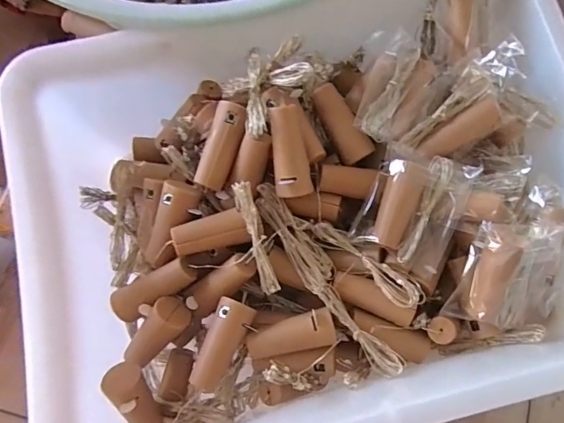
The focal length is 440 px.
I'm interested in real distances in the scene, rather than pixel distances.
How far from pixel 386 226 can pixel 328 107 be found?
80 mm

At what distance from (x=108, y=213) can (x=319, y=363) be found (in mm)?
162

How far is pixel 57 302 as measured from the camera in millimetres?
229

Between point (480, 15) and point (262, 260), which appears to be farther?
point (480, 15)

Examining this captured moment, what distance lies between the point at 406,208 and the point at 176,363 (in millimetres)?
175

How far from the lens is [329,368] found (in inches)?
9.78

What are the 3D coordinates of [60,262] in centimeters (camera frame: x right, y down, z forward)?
(-11.6, 2.8, 23.8)

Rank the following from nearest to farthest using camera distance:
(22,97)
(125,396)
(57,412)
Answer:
1. (57,412)
2. (125,396)
3. (22,97)

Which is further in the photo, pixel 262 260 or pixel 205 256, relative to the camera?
pixel 205 256

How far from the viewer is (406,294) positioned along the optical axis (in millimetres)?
238

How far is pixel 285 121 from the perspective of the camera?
0.24 m

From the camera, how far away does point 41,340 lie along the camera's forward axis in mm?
218

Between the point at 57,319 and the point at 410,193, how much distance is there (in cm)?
20.1

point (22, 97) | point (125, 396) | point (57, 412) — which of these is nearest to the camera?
point (57, 412)

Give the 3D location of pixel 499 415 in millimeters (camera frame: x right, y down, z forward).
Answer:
(393, 370, 742)

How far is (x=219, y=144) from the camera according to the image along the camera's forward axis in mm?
254

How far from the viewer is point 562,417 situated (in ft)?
2.41

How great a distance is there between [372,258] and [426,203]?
4.5 cm

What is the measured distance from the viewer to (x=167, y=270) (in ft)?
0.84

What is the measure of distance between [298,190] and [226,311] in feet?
0.26

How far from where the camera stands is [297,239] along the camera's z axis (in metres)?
0.26

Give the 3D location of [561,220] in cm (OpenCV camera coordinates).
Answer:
(15.7, 0.5, 23.5)

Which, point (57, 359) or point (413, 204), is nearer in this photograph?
point (57, 359)
